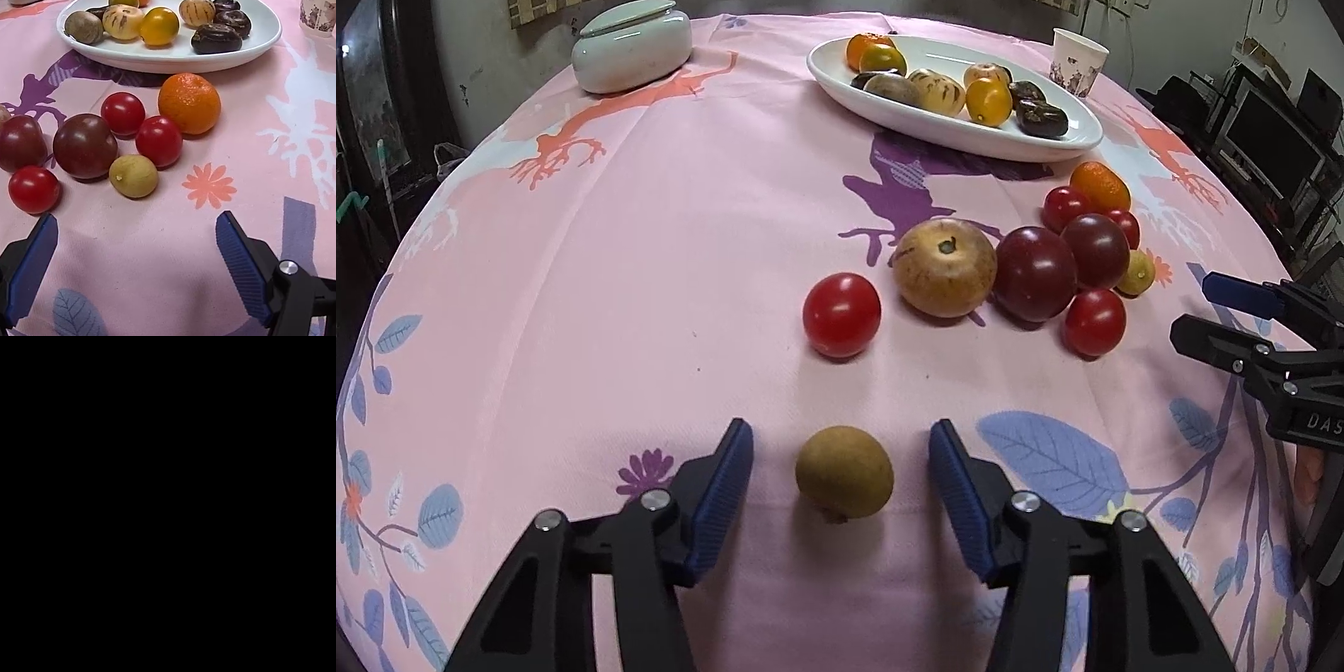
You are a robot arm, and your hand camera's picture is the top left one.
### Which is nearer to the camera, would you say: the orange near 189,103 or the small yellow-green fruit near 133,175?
Closer: the small yellow-green fruit

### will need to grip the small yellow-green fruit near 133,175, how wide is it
Something like 2.8 cm.

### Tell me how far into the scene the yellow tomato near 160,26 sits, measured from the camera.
The camera is 22.7 cm from the yellow tomato near 160,26.

